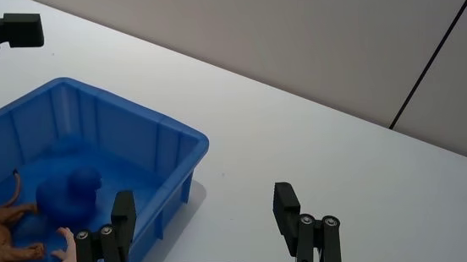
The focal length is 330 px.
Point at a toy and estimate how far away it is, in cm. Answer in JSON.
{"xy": [65, 199], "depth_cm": 28.4}
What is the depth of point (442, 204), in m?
0.370
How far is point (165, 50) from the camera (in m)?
0.586
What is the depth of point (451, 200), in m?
0.376
